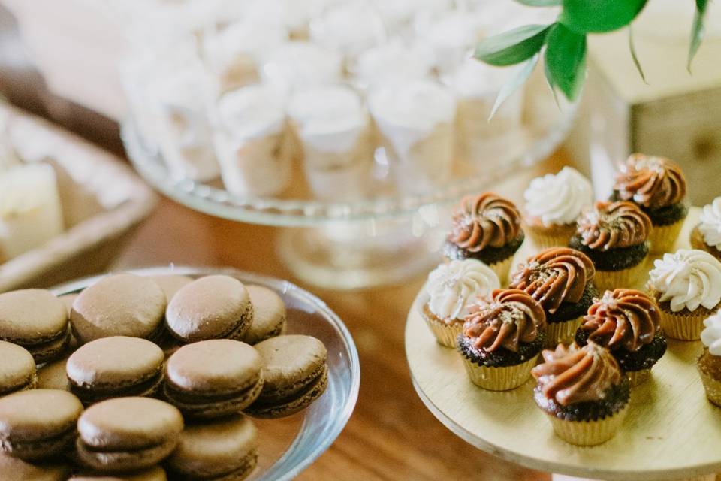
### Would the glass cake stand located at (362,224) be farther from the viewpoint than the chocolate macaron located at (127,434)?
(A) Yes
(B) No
A

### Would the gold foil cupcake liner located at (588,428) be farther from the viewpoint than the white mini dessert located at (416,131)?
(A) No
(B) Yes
A

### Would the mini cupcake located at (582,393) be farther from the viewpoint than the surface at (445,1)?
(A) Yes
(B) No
B

